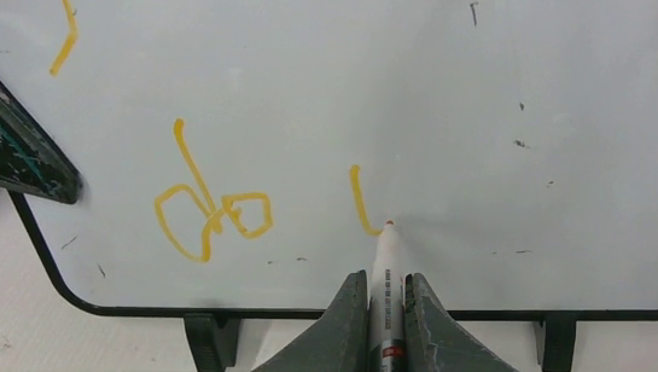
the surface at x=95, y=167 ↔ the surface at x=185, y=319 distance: 8 cm
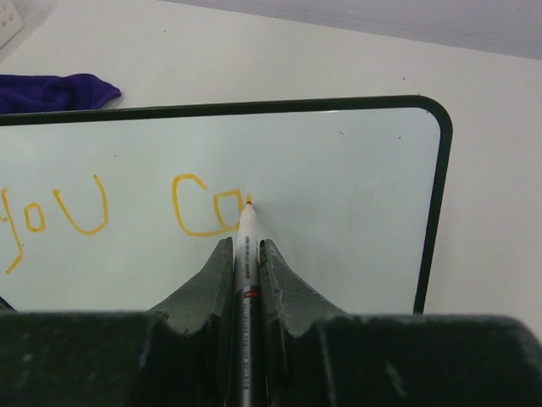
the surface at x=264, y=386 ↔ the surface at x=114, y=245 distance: 16 cm
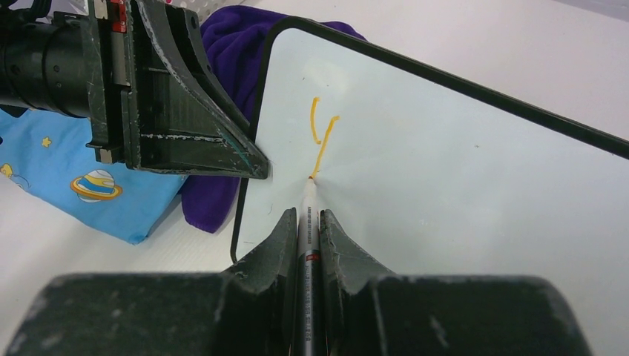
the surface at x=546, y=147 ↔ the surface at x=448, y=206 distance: 5 cm
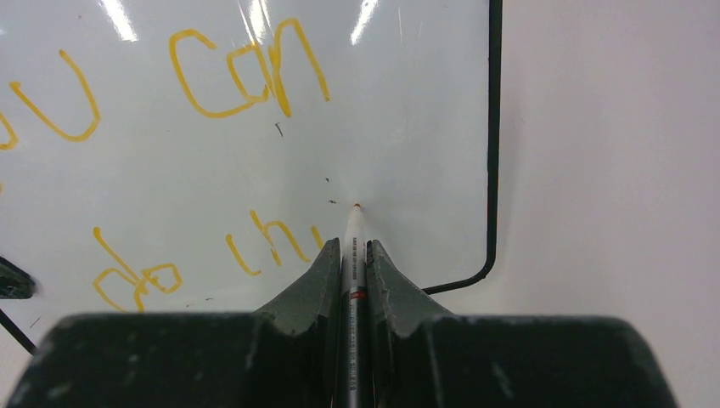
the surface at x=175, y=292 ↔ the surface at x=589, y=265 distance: 30 cm
